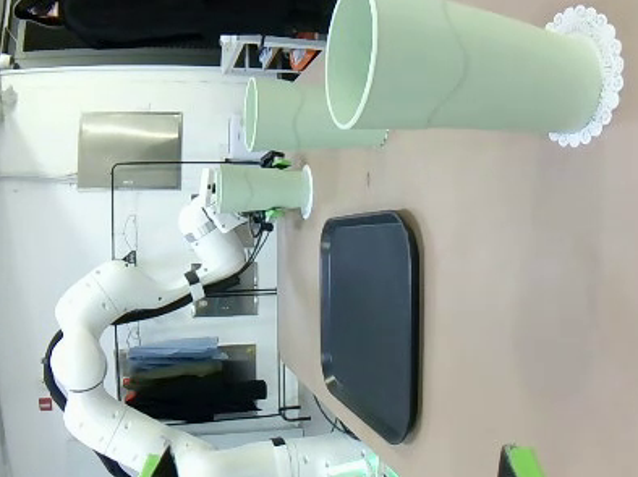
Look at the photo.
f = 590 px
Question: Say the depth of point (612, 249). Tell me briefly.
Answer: 1.1 feet, roughly.

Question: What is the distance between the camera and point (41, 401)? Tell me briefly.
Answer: 13.4 feet.

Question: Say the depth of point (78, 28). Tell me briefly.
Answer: 7.5 feet.

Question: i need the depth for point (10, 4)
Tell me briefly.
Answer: About 13.5 feet from the camera.

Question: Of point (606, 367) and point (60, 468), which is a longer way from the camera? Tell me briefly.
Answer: Point (60, 468) is the farther one.

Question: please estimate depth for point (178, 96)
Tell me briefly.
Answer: It's about 14.7 feet away.

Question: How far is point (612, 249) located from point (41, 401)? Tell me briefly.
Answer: They're about 15.1 feet apart.

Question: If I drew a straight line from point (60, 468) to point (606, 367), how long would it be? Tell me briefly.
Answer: Approximately 15.4 feet.

